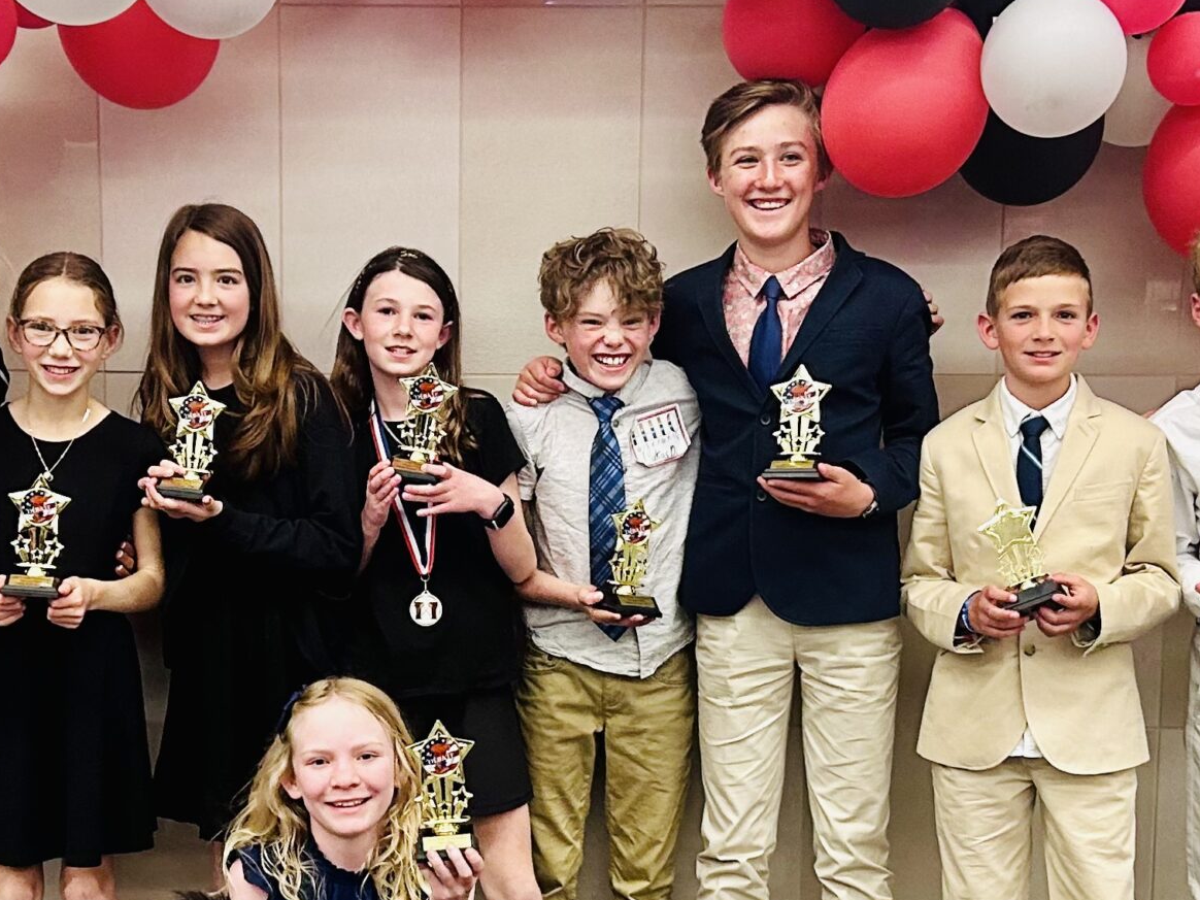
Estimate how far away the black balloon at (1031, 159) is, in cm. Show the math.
Edge pixels: (965, 161), (1091, 165)
Physical span: about 24.0 cm
Span in the image = sqrt((1091 - 965)^2 + (165 - 161)^2) = 126 px
Focal length: about 1770 px
Distance from the camera = focal length * physical span / span in the image = 1770 * 24.0 / 126 = 337.1 cm
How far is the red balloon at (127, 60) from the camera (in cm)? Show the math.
Edge pixels: (58, 26), (184, 98)
Physical span: about 27.4 cm
Span in the image = sqrt((184 - 58)^2 + (98 - 26)^2) = 145 px
Distance from the camera = focal length * physical span / span in the image = 1770 * 27.4 / 145 = 334.5 cm
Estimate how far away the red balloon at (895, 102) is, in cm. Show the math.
Edge pixels: (908, 28), (908, 196)
Physical span: about 30.2 cm
Span in the image = 196 - 28 = 168 px
Distance from the camera = focal length * physical span / span in the image = 1770 * 30.2 / 168 = 318.2 cm
